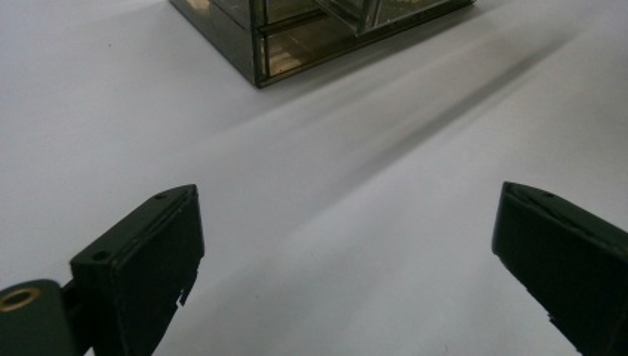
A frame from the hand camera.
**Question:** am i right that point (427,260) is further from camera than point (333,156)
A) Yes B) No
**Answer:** B

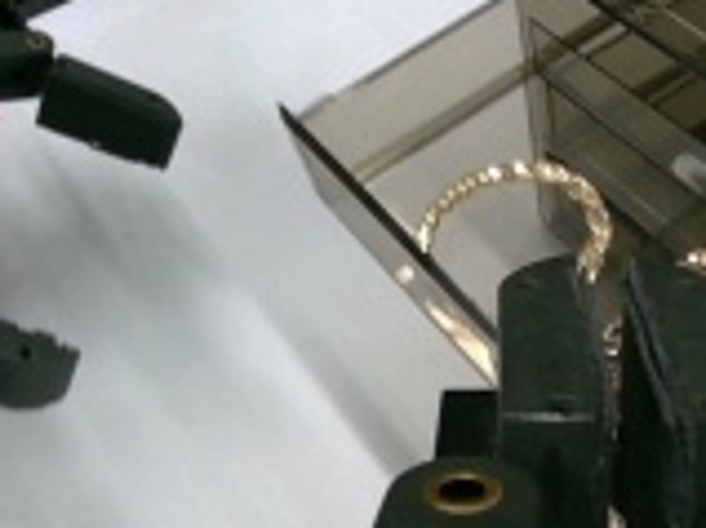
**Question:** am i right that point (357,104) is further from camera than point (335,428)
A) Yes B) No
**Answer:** B

